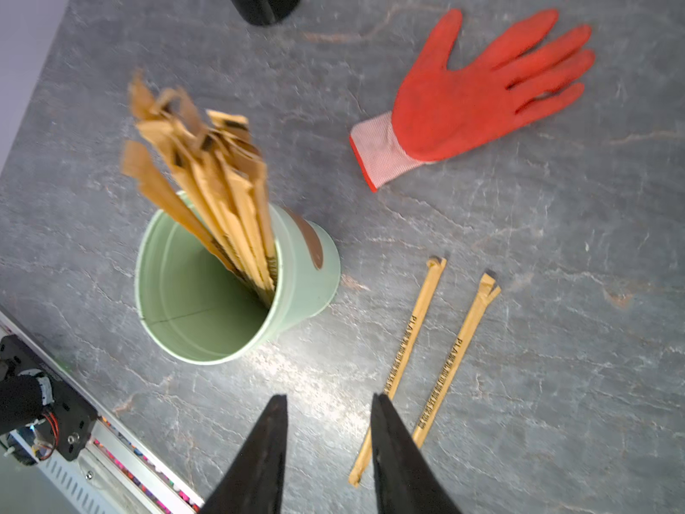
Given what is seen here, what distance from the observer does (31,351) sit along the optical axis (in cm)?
39.7

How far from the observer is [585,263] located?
27.2 centimetres

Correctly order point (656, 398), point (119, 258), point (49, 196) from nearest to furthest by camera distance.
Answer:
point (656, 398) < point (119, 258) < point (49, 196)

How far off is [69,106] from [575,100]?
63.4 cm

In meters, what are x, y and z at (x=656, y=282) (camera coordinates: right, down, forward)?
(0.267, 0.020, 0.262)

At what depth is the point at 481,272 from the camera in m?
0.29

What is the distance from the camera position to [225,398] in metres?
0.34

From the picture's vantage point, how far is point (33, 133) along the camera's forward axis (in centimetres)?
41.4

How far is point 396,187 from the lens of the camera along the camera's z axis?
12.05 inches

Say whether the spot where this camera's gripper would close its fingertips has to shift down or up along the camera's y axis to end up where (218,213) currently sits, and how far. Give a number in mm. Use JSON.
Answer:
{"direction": "up", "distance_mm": 68}

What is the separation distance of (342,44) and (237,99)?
0.14 meters

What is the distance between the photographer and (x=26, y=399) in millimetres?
351

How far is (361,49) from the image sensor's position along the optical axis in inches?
12.51

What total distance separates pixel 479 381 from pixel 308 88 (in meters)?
0.34

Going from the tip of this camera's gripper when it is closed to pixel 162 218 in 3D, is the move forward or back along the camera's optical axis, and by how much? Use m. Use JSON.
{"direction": "forward", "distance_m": 0.087}

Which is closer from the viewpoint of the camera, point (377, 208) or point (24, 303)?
point (377, 208)

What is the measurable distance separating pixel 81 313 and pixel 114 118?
259mm

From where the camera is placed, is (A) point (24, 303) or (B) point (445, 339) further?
(A) point (24, 303)

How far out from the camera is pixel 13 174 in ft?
1.38

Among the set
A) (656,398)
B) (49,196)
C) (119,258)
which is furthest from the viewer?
(49,196)

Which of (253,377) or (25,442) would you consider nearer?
(253,377)

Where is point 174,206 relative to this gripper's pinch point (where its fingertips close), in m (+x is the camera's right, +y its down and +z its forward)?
(-0.070, -0.070, 0.028)

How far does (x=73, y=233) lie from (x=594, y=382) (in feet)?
2.08

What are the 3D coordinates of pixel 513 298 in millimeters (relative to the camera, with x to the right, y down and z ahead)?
(160, 36, 282)

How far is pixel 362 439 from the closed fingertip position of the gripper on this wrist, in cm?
24.4

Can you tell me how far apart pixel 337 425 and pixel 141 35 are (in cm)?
53.7

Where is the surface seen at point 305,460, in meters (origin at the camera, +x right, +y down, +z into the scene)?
(-0.041, 0.204, 0.315)
